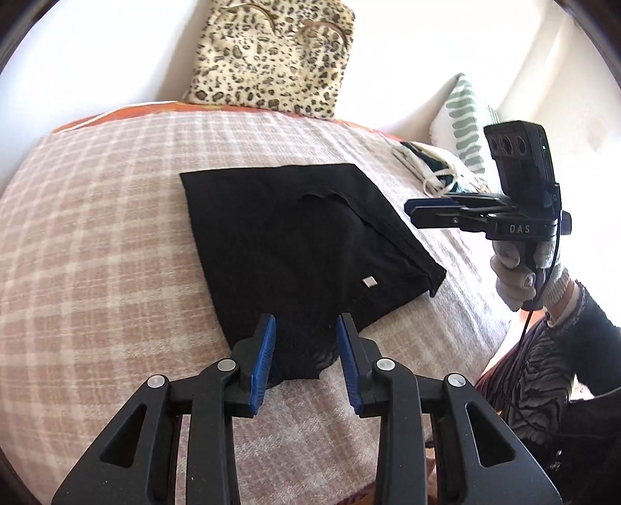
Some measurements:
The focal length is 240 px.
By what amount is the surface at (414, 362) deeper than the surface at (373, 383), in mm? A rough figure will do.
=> 115
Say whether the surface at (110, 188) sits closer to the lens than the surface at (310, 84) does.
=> Yep.
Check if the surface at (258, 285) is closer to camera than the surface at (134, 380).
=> Nope.
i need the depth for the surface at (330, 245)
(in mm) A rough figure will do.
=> 230
